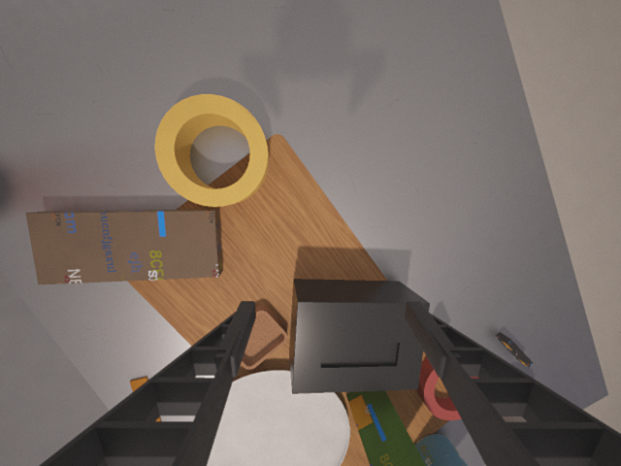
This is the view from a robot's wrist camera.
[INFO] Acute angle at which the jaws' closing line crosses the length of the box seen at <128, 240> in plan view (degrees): 0
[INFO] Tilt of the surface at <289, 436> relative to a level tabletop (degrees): 0
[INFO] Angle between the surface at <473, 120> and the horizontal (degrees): 0
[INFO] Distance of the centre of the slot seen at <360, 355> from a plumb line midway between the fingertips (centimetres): 14
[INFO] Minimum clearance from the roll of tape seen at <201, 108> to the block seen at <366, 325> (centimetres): 12
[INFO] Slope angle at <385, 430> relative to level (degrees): 90
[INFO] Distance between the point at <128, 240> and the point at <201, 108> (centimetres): 17
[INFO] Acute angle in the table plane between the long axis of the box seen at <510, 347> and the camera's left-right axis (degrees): 44
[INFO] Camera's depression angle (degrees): 79
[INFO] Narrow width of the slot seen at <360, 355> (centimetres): 3
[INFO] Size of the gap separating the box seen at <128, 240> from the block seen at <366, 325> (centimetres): 9
